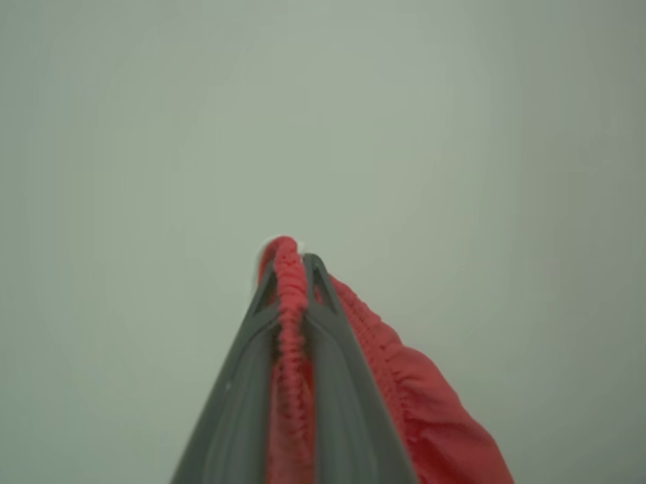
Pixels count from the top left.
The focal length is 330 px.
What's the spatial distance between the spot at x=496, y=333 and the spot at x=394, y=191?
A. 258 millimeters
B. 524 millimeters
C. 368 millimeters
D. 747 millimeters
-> A
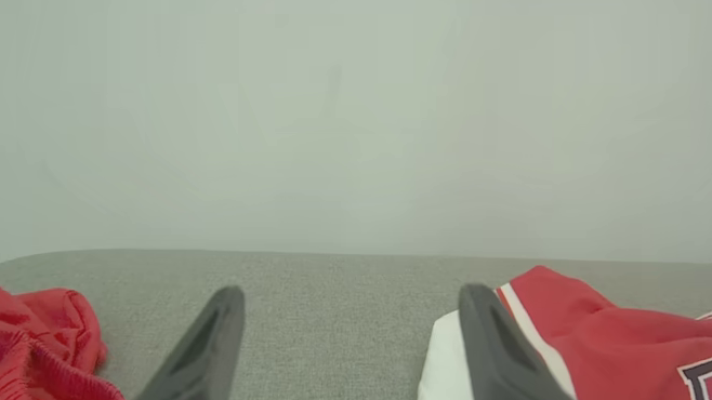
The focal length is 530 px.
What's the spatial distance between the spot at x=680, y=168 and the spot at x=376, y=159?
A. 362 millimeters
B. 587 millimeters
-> A
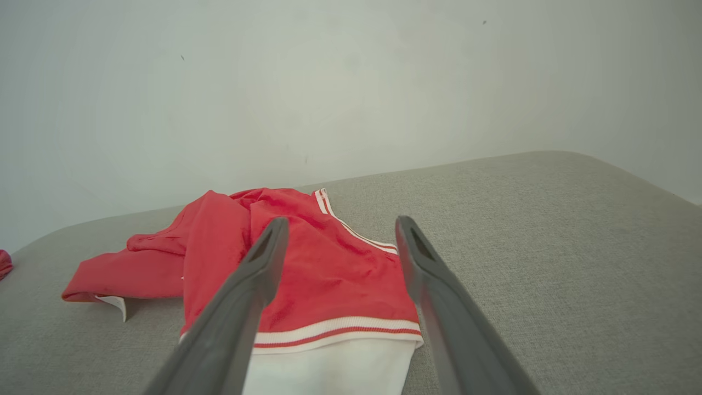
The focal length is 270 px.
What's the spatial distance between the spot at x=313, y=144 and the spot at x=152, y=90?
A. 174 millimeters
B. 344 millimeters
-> B
